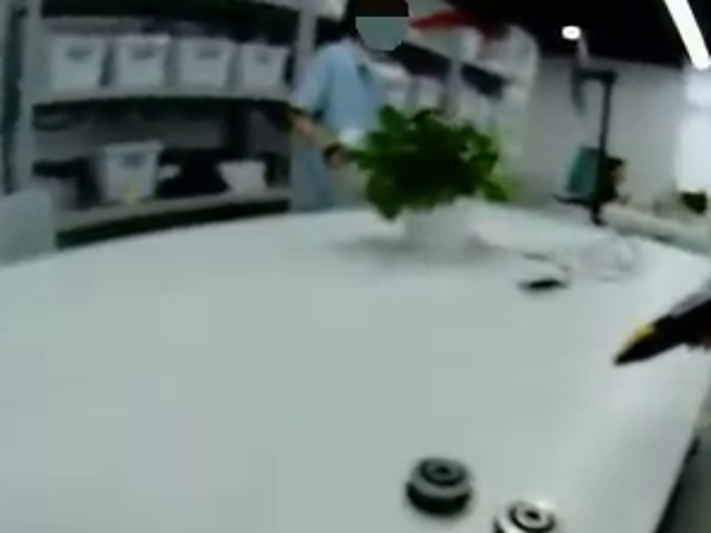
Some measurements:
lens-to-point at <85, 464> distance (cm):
31.2
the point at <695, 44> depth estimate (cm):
365.1
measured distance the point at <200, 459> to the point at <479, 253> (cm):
87.8
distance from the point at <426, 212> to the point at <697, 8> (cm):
450.0
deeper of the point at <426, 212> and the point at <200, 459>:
point at <426, 212>
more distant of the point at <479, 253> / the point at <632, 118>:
point at <632, 118>
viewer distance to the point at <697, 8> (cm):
347.9
